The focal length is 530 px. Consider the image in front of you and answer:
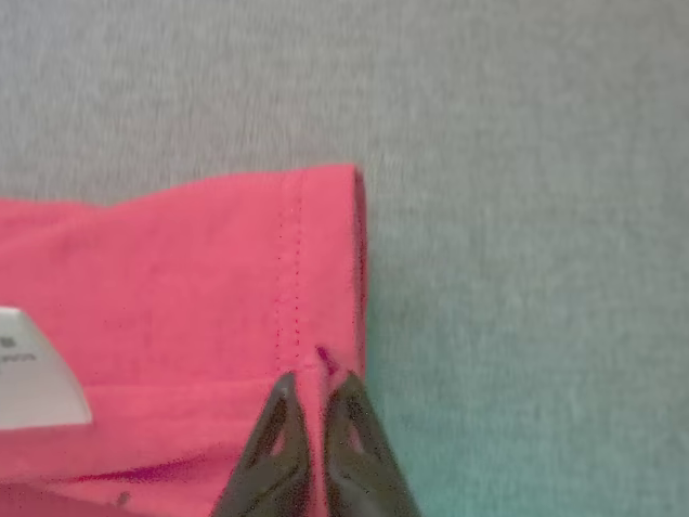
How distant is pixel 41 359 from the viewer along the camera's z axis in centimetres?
8.6

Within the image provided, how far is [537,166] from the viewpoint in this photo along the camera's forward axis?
6.45 inches

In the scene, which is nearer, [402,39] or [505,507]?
[505,507]

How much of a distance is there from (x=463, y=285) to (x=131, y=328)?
0.088m

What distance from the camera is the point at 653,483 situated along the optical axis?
5.00 inches

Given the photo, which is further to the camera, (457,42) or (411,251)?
(457,42)

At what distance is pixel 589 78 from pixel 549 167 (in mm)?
36

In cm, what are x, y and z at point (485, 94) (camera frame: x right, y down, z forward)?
(4.3, -4.9, 17.6)

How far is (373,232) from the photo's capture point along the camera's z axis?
155mm

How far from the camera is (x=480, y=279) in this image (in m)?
0.149

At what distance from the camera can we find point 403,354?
0.140 m

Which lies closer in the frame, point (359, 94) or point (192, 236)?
point (192, 236)

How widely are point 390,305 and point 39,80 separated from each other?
0.140 metres

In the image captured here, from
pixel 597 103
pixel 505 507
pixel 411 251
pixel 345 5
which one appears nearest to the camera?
pixel 505 507

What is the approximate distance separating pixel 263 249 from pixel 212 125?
60 millimetres

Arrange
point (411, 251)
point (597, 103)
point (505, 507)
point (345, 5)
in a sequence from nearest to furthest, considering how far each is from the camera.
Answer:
point (505, 507) → point (411, 251) → point (597, 103) → point (345, 5)

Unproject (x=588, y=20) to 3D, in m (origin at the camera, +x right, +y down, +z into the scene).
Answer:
(0.078, -0.076, 0.190)

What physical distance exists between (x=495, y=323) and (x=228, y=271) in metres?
0.071

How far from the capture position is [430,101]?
0.573 ft

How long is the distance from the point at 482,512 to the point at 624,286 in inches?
2.80

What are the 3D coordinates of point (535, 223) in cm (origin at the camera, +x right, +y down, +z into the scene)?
(5.3, -0.9, 15.6)

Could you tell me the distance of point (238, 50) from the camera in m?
0.186

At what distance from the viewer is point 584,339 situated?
0.142m
